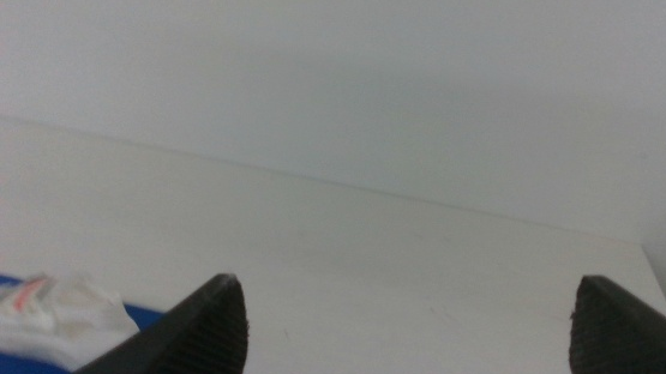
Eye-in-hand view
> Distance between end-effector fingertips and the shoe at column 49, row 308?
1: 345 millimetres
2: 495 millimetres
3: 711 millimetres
1
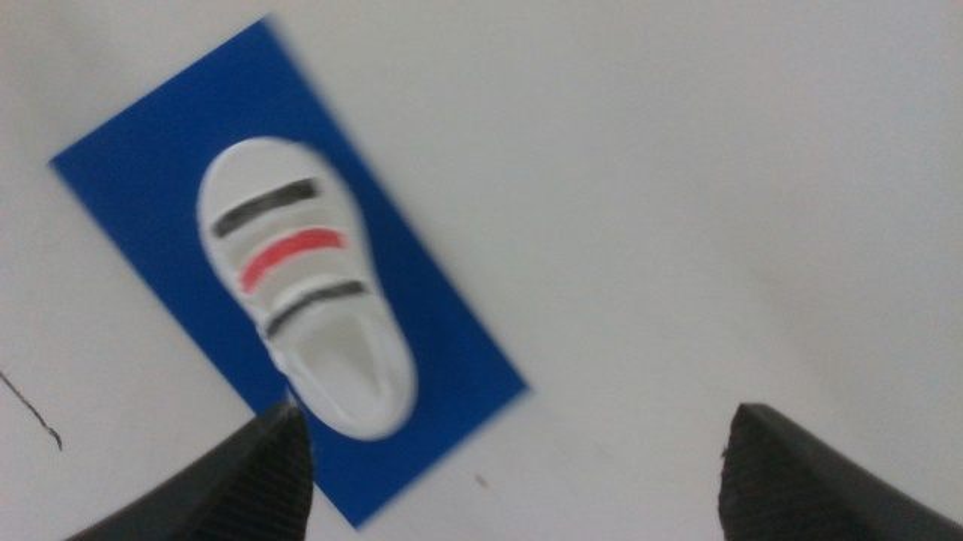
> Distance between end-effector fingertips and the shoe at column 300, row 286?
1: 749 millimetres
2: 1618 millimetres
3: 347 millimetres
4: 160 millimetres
4
